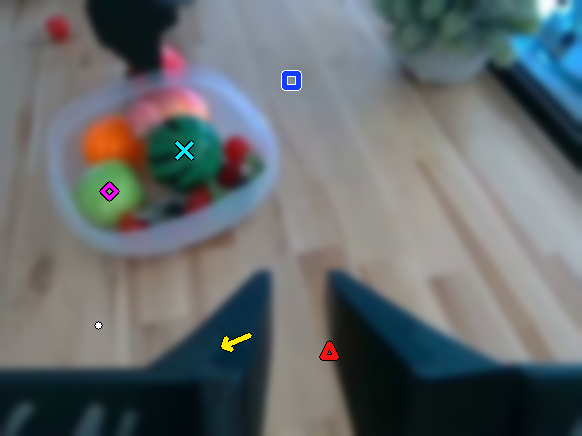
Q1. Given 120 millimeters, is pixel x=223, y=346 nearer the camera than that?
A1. Yes

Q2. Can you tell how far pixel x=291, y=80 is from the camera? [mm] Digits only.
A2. 441

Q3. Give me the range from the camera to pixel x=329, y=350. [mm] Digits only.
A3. 273

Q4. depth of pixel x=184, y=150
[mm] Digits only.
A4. 284

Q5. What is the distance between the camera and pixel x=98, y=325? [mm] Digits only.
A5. 272

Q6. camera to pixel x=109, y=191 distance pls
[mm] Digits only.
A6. 285

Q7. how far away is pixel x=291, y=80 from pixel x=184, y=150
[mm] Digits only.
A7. 203

